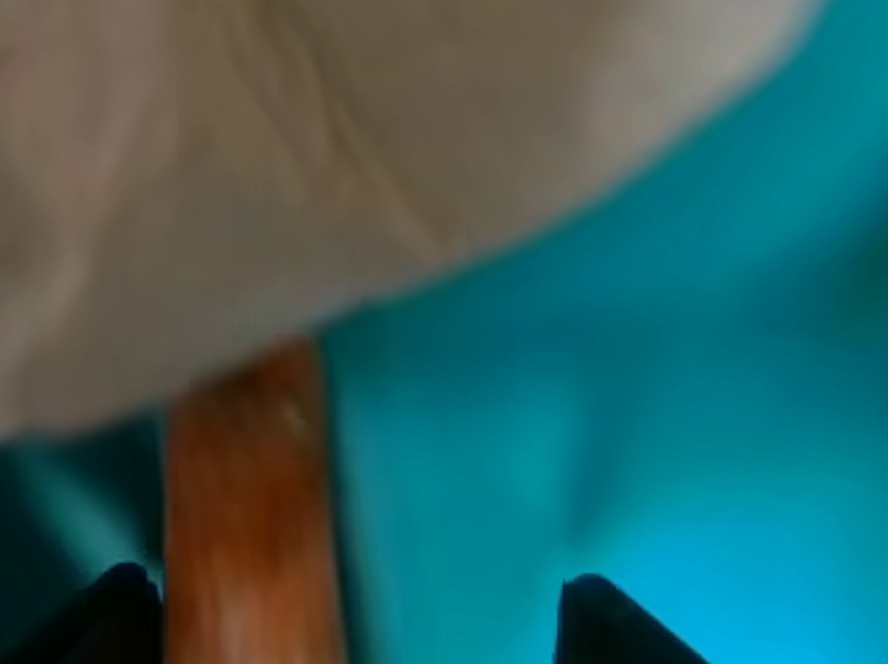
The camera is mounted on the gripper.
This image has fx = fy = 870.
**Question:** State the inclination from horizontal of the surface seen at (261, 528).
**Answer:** 26 degrees.

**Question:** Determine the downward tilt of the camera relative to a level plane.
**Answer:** 62 degrees.

